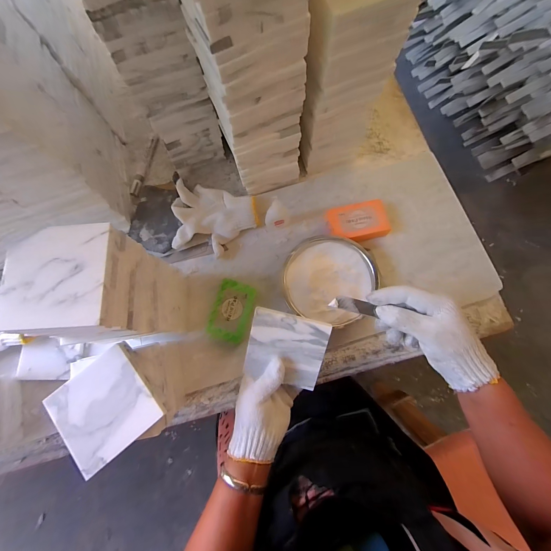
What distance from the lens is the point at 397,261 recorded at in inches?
18.40

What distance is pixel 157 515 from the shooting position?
3.776ft

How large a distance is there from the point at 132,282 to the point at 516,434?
45.8cm

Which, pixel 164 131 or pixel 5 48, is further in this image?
pixel 164 131

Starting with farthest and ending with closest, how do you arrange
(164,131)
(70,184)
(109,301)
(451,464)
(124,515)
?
(124,515) → (451,464) → (164,131) → (70,184) → (109,301)

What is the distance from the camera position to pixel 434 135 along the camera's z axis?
4.917 feet

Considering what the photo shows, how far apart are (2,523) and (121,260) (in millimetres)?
1689

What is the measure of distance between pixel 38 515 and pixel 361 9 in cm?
186.4

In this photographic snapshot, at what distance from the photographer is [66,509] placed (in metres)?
1.127

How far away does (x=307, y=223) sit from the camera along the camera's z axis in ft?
1.608

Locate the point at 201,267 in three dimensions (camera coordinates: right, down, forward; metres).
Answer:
(-0.131, -0.015, 0.478)

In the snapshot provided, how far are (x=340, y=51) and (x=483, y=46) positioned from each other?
1389 millimetres

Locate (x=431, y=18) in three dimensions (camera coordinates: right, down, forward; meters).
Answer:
(0.765, -1.255, 1.320)

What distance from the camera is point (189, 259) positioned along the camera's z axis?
1.644 feet

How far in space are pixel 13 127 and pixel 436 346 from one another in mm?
525

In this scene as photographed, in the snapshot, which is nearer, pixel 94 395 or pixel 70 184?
pixel 94 395

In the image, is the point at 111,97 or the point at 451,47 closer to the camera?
the point at 111,97

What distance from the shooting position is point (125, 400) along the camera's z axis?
302mm

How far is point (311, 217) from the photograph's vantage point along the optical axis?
49.3cm

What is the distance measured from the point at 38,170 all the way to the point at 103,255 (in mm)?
204

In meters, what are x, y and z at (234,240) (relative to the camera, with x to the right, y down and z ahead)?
(-0.075, -0.063, 0.491)

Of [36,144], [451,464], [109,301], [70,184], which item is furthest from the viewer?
[451,464]

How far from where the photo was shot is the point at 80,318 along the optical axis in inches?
9.56
